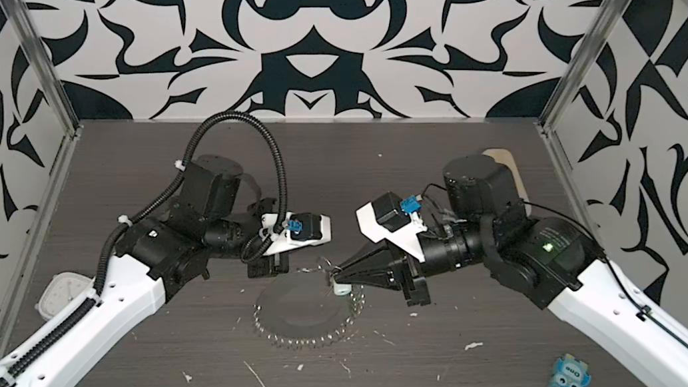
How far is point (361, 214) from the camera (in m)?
0.539
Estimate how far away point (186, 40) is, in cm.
110.1
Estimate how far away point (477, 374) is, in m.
0.861
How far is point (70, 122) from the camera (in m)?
1.239
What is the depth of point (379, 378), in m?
0.855
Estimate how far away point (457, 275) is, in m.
0.580
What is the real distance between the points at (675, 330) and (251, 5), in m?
0.875
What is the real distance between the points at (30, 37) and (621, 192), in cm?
125.1
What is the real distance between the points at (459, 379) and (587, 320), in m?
0.430
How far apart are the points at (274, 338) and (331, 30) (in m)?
0.637
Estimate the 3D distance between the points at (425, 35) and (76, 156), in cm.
85.2
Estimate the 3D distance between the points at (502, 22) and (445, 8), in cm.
13.3
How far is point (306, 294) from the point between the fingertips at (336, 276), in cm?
5.1
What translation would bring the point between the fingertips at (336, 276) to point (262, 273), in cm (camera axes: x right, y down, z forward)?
-9.1, 0.4, 3.7
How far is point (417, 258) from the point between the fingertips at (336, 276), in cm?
10.5
